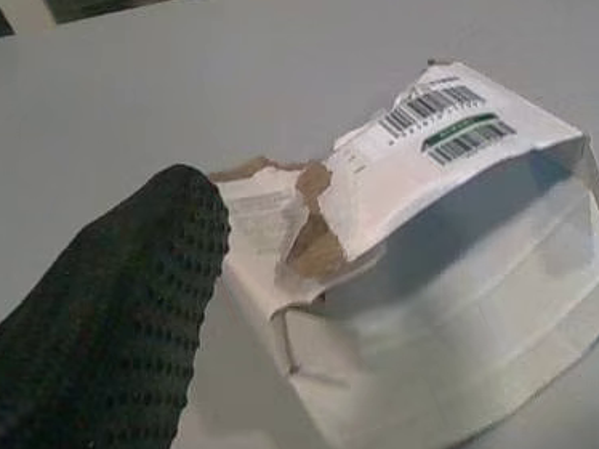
To grasp the torn white packet, the gripper must open about 0.103 meters.
The distance between the lens and the torn white packet is 0.174 meters.
